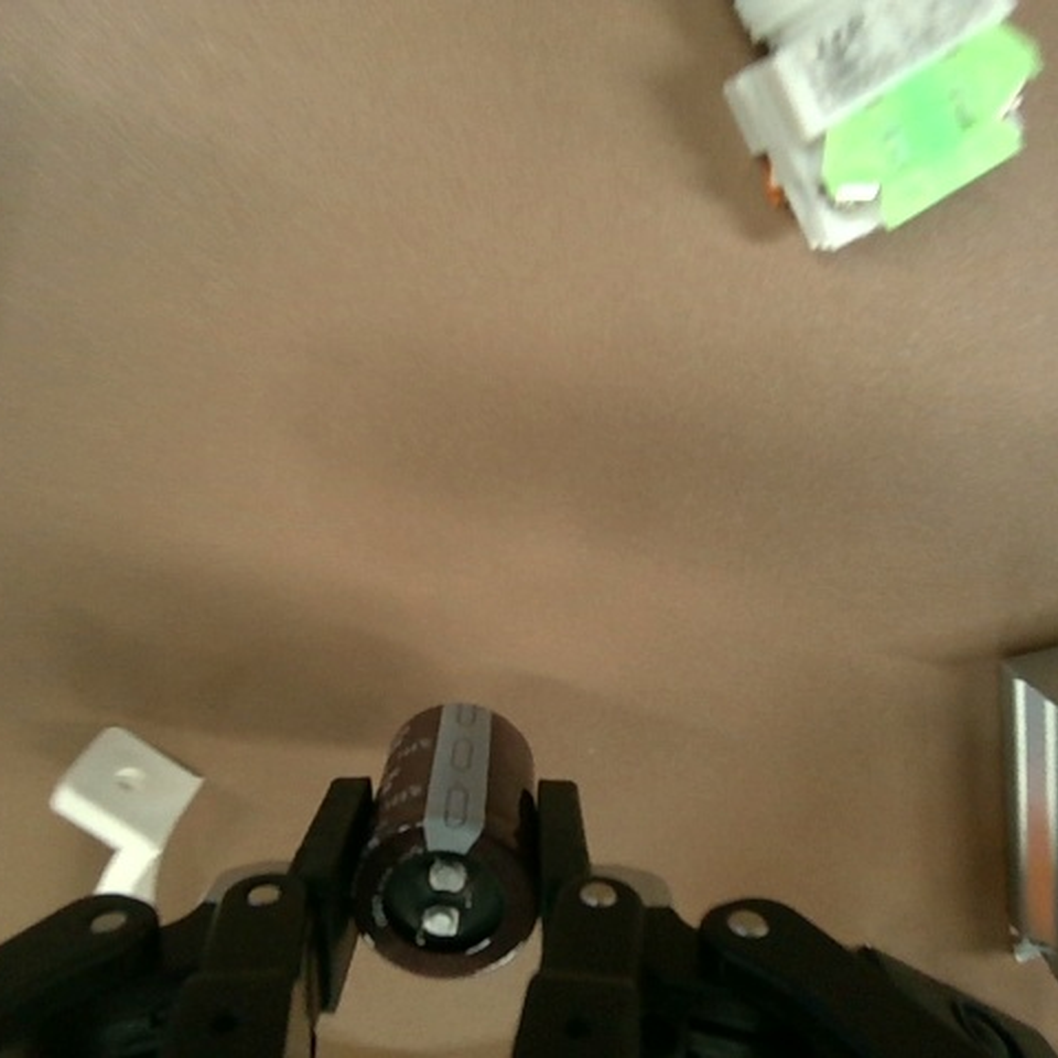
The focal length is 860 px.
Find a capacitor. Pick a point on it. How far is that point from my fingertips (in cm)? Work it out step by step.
Where the fingertips would meet: at (451, 861), depth ≈ 16.4 cm
Capacitor: at (446, 876), depth ≈ 13.3 cm
Forward = object depth − fingertip depth = 13.3 − 16.4 = -3.1 cm
Right of the fingertips ≈ 0.1 cm
Down from the fingertips ≈ -0.9 cm
Distance = √(forward² + right² + down²) = √((-3.1)² + 0.1² + (-0.9)²) = 3.2 cm
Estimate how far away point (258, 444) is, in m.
0.179
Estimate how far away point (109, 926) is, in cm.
10.8
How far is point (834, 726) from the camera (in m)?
0.210
